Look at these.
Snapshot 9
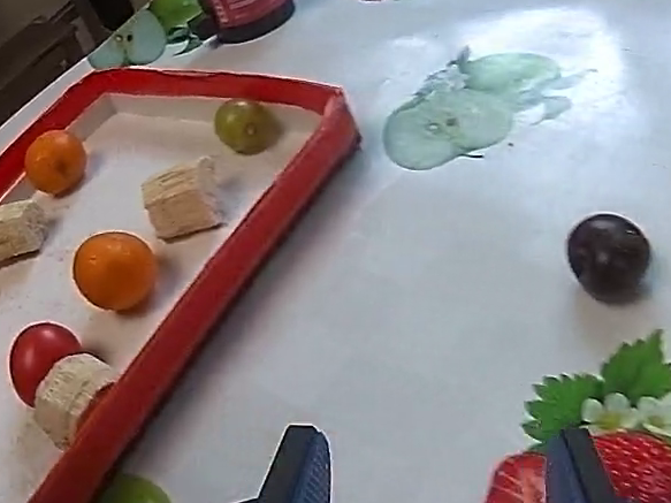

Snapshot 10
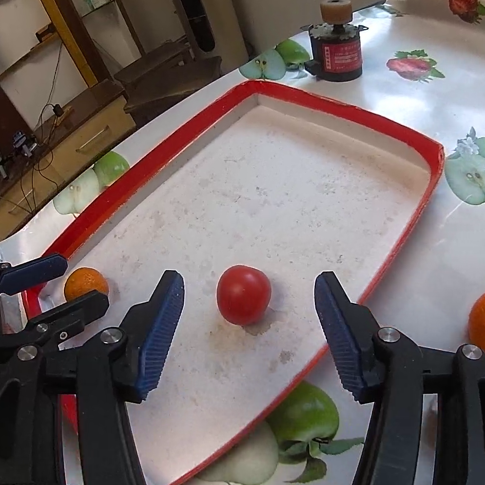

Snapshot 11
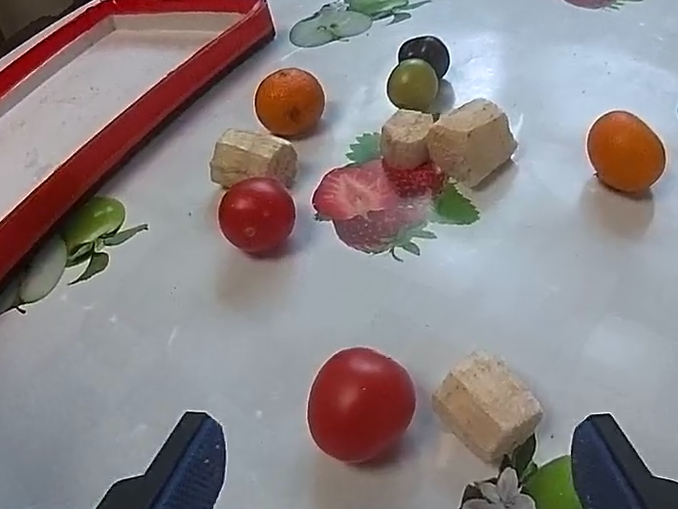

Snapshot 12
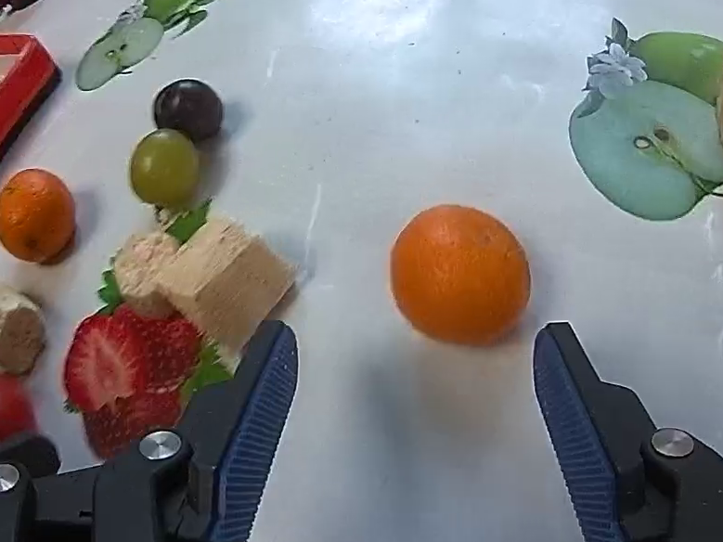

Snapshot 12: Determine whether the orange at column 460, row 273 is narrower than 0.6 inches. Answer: no
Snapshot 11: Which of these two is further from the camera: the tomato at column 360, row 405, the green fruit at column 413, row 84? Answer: the green fruit
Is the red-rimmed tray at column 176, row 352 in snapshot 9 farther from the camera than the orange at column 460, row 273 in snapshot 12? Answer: yes
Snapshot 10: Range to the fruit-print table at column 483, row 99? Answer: 9.3 inches
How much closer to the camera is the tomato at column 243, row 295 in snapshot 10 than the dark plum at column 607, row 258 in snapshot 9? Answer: 2.4 inches
